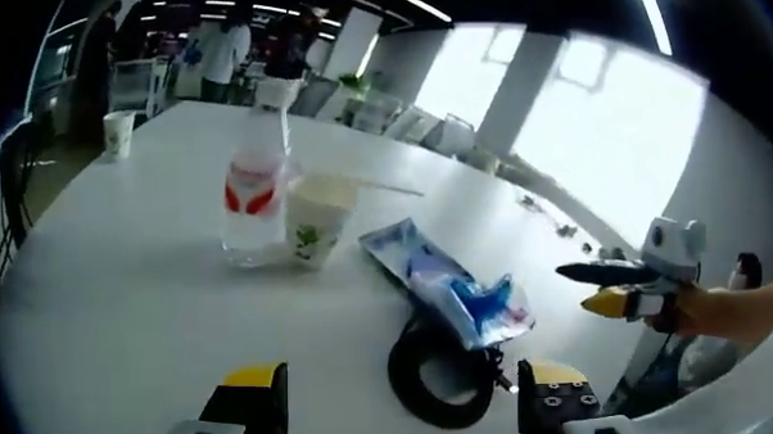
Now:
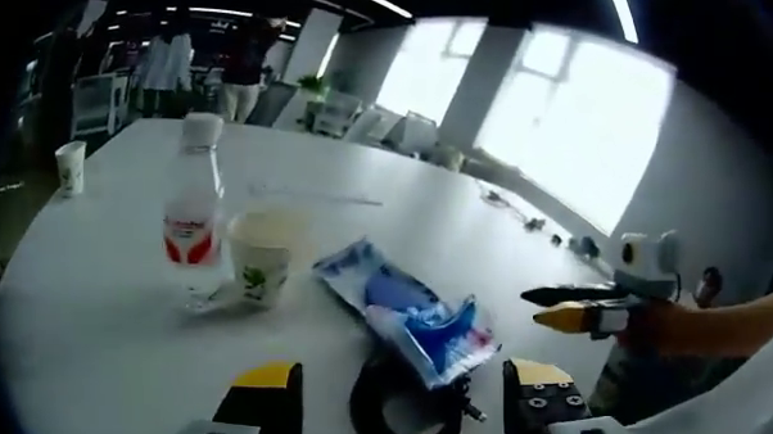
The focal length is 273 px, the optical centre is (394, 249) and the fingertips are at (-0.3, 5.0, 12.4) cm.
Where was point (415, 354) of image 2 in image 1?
[458, 313]
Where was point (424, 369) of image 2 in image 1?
[464, 328]
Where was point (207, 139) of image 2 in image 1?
[278, 101]
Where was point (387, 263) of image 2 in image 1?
[429, 244]
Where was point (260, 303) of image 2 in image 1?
[308, 263]
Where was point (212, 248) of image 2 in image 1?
[273, 200]
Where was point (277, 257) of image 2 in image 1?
[334, 217]
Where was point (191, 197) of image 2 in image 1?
[260, 150]
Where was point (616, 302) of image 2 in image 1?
[651, 286]
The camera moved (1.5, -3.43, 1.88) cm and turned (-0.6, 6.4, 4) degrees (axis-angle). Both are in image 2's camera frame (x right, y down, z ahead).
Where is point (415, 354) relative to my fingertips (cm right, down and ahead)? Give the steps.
Same point in image 1: (458, 313)
Lens distortion: small
Without the rotation = (458, 313) rotated by (0.6, -6.4, -4) degrees = (431, 305)
Disparity in y = 305 − 354 = -49 px
Pixels from centre = 305 − 249 = 56 px
Depth = (focal length × move down − pixels from centre × move ahead) ÷ disparity = (273 × (-3.43) − 56 × 1.88) ÷ (-49) = (-936.39 − 105.28) ÷ (-49) = -1041.67 ÷ (-49) = 21.3 cm
Right of the camera ≈ 1.8 cm
Down from the camera ≈ 8.6 cm
Offset = (right, down, depth) − fingertips = (1.8, 8.6, 21.3) − (-0.3, 5.0, 12.4) = (2.1, 3.6, 8.9) cm
Would the fingertips close on that exact spot? no
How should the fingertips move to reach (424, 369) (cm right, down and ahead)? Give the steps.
Same point in image 1: (464, 328)
Lens distortion: too large to triangulate
Depth ≈ 19.8 cm
Right of the camera ≈ 2.4 cm
Down from the camera ≈ 9.3 cm
Offset = (right, down, depth) − fingertips = (2.4, 9.3, 19.8) − (-0.3, 5.0, 12.4) = (2.7, 4.3, 7.4) cm
Would the fingertips close on that exact spot? no
